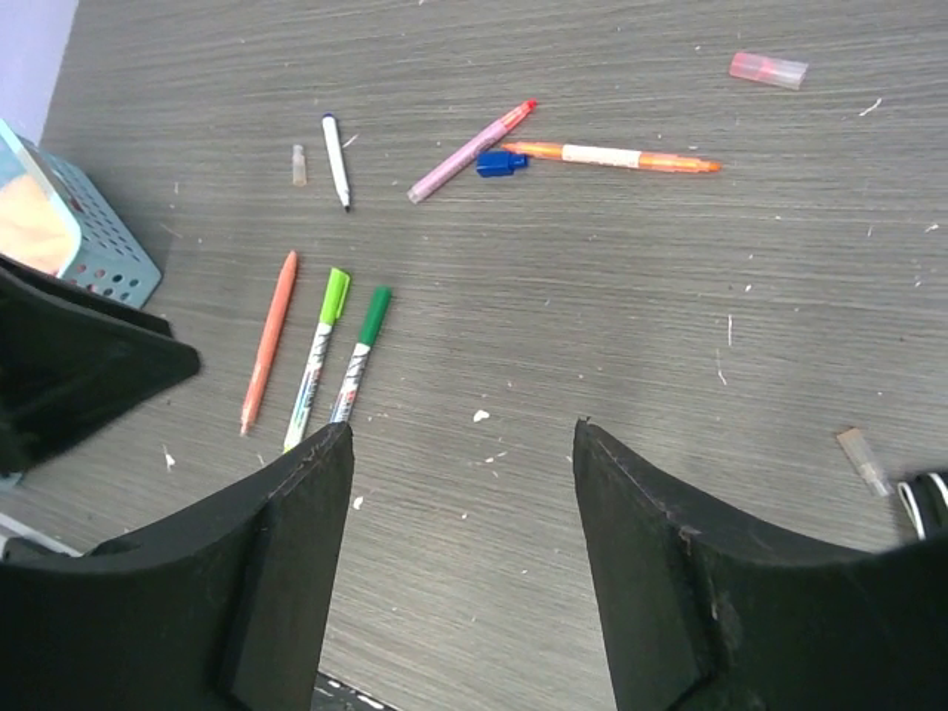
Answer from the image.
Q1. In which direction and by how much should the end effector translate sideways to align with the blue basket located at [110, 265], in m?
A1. It comes to 0.285 metres left.

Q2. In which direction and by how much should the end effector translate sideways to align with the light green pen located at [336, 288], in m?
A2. It comes to 0.091 metres left.

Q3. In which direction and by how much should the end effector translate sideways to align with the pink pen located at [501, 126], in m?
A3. It comes to 0.025 metres right.

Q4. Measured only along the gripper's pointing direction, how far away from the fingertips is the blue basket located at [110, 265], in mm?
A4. That'd be 276 millimetres.

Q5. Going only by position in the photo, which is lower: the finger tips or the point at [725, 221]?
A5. In the photo, the finger tips appear lower than the point at [725, 221].

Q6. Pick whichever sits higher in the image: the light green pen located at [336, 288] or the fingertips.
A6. The light green pen located at [336, 288] is higher in the image.

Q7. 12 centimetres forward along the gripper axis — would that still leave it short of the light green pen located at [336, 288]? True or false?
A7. True

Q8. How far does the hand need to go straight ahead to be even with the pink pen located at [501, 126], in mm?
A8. 285 millimetres more.

